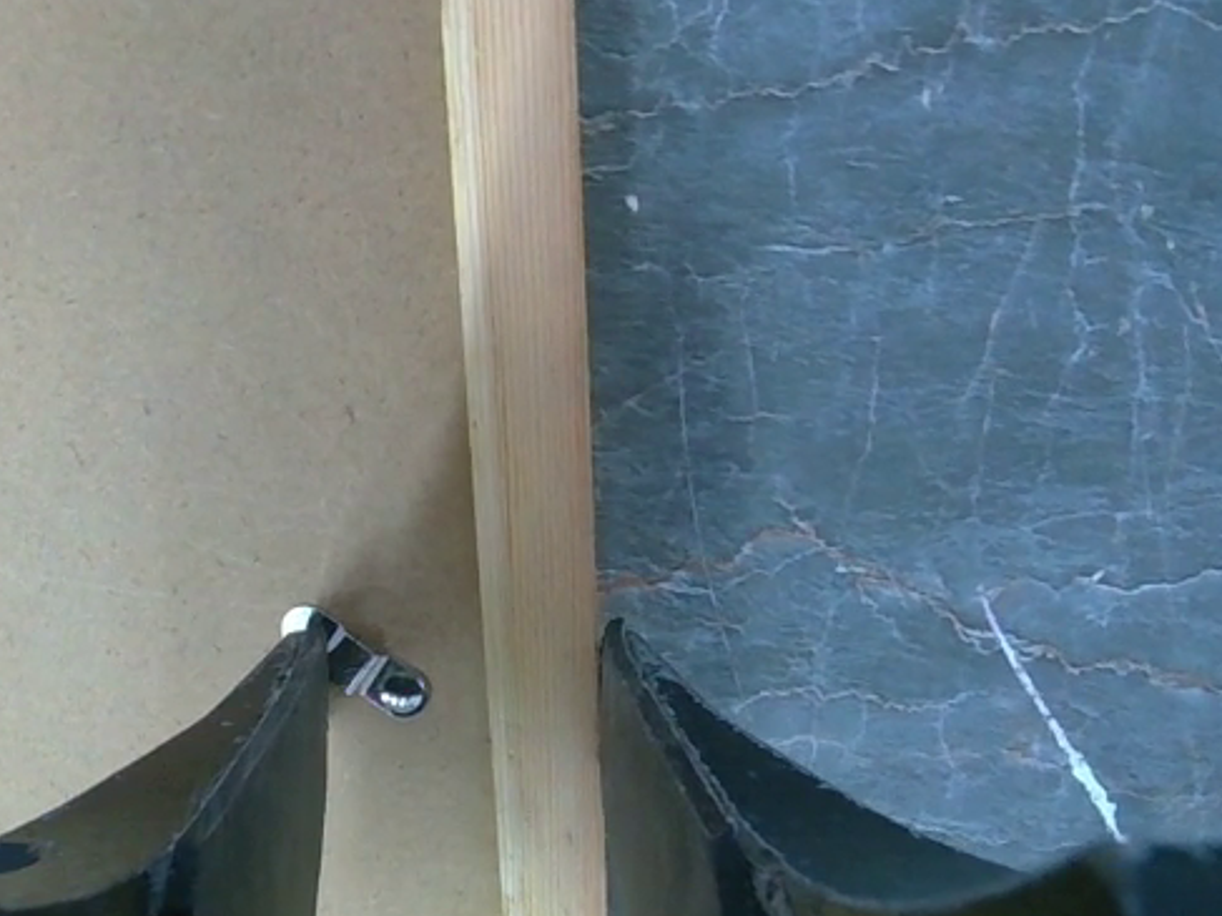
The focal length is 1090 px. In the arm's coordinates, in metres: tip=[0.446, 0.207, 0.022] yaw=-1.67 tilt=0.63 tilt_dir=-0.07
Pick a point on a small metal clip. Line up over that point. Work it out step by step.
Small metal clip: pixel (377, 676)
Spot straight below the gripper: (468, 637)
Gap right in the picture ≈ -0.012 m
Gap up in the picture ≈ -0.006 m
Picture right, in the arm's axes = (cos(yaw), sin(yaw)) = (cos(-1.67), sin(-1.67)) = (-0.099, -0.995)
Picture up, in the arm's axes = (-sin(yaw), cos(yaw)) = (0.995, -0.099)
Move = gap right · picture right + gap up · picture up = -0.012 · (-0.099, -0.995) + (-0.006) · (0.995, -0.099) = (-0.005, 0.013) m
New position = tip + move = (0.446, 0.207) + (-0.005, 0.013) = (0.441, 0.220) m
Distance to move = √((-0.005)² + 0.013²) = 0.014 m
Lined up to begin with (within 0.02 m)? 0.014 < 0.02, so yes
